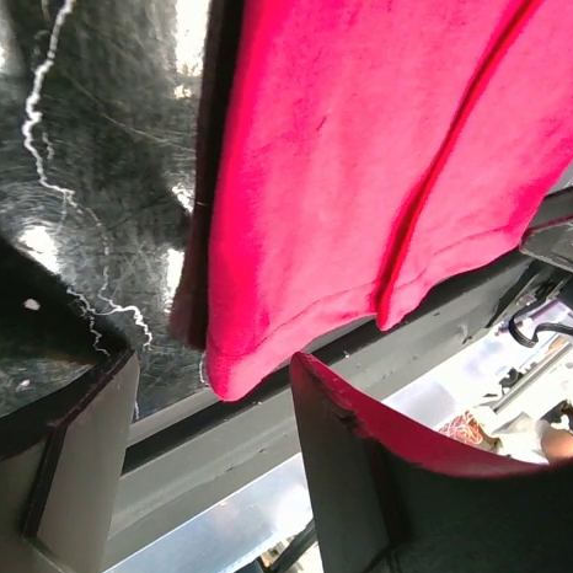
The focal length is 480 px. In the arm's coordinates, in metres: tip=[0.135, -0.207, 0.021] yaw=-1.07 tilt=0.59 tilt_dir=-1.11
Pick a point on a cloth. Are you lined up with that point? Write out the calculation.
Cloth: pixel (401, 132)
Going straight down, the gripper lands at: (184, 328)
Error right in the picture ≈ 0.070 m
Error up in the picture ≈ 0.053 m
Picture right, in the arm's axes = (cos(yaw), sin(yaw)) = (cos(-1.07), sin(-1.07)) = (0.480, -0.877)
Picture up, in the arm's axes = (-sin(yaw), cos(yaw)) = (0.877, 0.480)
Move = error right × picture right + error up × picture up = 0.070 × (0.480, -0.877) + 0.053 × (0.877, 0.480) = (0.080, -0.036) m
Goal = tip + move = (0.135, -0.207) + (0.080, -0.036) = (0.215, -0.243) m
Length of the move = √(0.080² + (-0.036)²) = 0.088 m
Lined up (within 0.02 m)? 0.088 ≥ 0.02, so no
